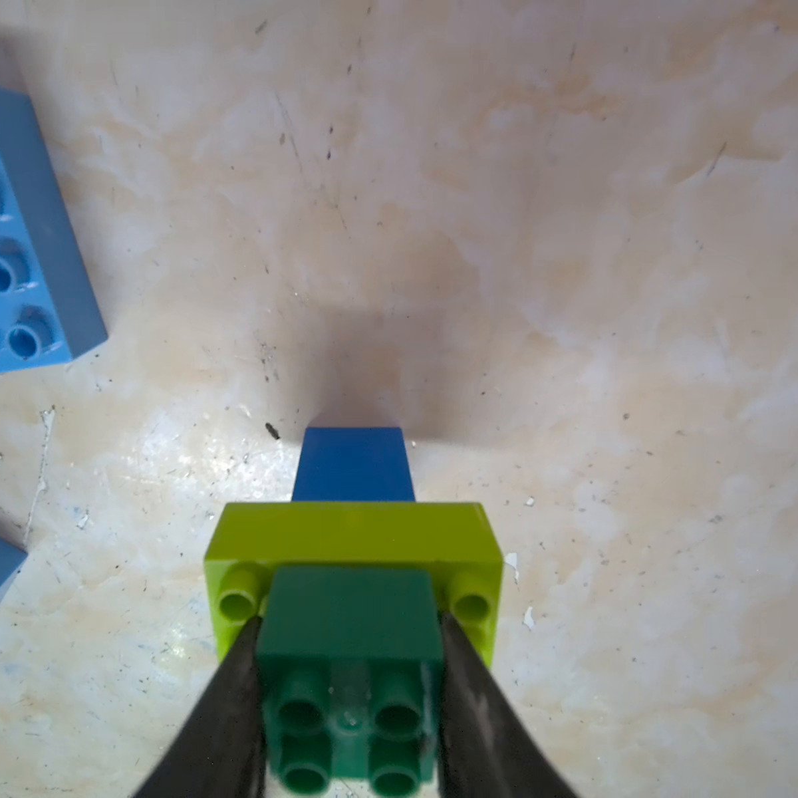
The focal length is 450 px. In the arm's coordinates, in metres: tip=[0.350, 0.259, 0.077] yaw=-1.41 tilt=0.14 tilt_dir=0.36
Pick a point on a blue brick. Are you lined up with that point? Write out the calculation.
Blue brick: pixel (354, 463)
Spot straight below the gripper: (351, 641)
Offset right in the picture ≈ 0.000 m
Offset up in the picture ≈ 0.017 m
Picture right, in the arm's axes = (cos(yaw), sin(yaw)) = (cos(-1.41), sin(-1.41)) = (0.160, -0.987)
Picture up, in the arm's axes = (-sin(yaw), cos(yaw)) = (0.987, 0.160)
Move = offset right × picture right + offset up × picture up = 0.000 × (0.160, -0.987) + 0.017 × (0.987, 0.160) = (0.017, 0.003) m
New position = tip + move = (0.350, 0.259) + (0.017, 0.003) = (0.367, 0.262) m
Distance to move = √(0.017² + 0.003²) = 0.017 m
Lined up (within 0.02 m)? 0.017 < 0.02, so yes
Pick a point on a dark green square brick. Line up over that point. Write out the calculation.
Dark green square brick: pixel (350, 680)
Spot straight below the gripper: (351, 641)
Offset right in the picture ≈ 0.000 m
Offset up in the picture ≈ 0.014 m (as if seen from straight overhead; perspective puts the point's pixel below the landing spot)
Picture right, in the arm's axes = (cos(yaw), sin(yaw)) = (cos(-1.41), sin(-1.41)) = (0.160, -0.987)
Picture up, in the arm's axes = (-sin(yaw), cos(yaw)) = (0.987, 0.160)
Move = offset right × picture right + offset up × picture up = 0.000 × (0.160, -0.987) + 0.014 × (0.987, 0.160) = (0.014, 0.002) m
New position = tip + move = (0.350, 0.259) + (0.014, 0.002) = (0.364, 0.261) m
Distance to move = √(0.014² + 0.002²) = 0.014 m
Lined up to begin with (within 0.02 m)? 0.014 < 0.02, so yes
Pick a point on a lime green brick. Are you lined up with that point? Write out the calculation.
Lime green brick: pixel (353, 536)
Spot straight below the gripper: (351, 641)
Offset right in the picture ≈ 0.000 m
Offset up in the picture ≈ 0.023 m
Picture right, in the arm's axes = (cos(yaw), sin(yaw)) = (cos(-1.41), sin(-1.41)) = (0.160, -0.987)
Picture up, in the arm's axes = (-sin(yaw), cos(yaw)) = (0.987, 0.160)
Move = offset right × picture right + offset up × picture up = 0.000 × (0.160, -0.987) + 0.023 × (0.987, 0.160) = (0.023, 0.004) m
New position = tip + move = (0.350, 0.259) + (0.023, 0.004) = (0.373, 0.263) m
Distance to move = √(0.023² + 0.004²) = 0.023 m
Lined up (within 0.02 m)? 0.023 ≥ 0.02, so no
